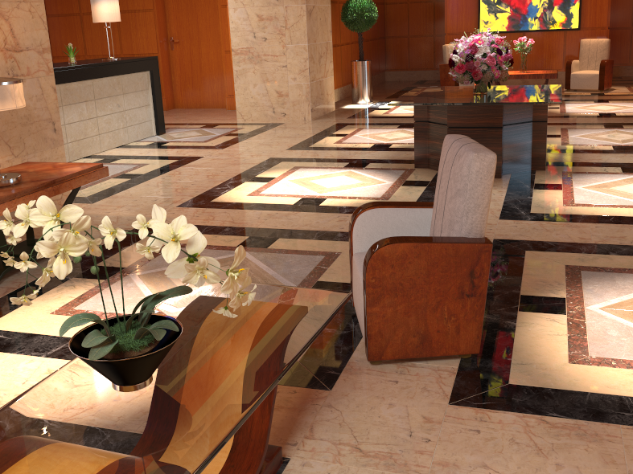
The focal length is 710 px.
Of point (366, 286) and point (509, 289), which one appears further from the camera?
point (509, 289)

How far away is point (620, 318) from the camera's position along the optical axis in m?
3.65

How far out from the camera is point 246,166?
7.96m

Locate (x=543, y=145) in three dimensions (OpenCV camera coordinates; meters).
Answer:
(2.24, -0.90, 6.98)

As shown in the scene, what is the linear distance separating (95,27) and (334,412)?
12.4 meters

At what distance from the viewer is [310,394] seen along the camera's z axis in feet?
10.1

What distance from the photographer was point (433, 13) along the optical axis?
16.9 m

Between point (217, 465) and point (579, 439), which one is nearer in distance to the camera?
point (217, 465)

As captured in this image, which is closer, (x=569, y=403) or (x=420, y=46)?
(x=569, y=403)

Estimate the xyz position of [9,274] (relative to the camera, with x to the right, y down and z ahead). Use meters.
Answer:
(-2.05, 0.25, 4.80)

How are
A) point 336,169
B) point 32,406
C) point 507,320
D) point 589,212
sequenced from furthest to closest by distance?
1. point 336,169
2. point 589,212
3. point 507,320
4. point 32,406

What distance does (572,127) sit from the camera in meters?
9.52

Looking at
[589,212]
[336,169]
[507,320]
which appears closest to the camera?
[507,320]

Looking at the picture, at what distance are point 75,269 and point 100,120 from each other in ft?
16.2

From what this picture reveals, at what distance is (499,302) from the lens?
3930 millimetres

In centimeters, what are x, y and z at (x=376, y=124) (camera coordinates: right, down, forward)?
(90, -170, 1066)

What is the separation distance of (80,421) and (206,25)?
39.7 ft

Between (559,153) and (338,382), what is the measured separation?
5.60 meters

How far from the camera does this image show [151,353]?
80.9 inches

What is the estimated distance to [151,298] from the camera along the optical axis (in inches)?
90.0

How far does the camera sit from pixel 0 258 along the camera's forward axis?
482cm

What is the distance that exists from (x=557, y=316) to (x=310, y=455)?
1710mm

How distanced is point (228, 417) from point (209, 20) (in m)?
12.2
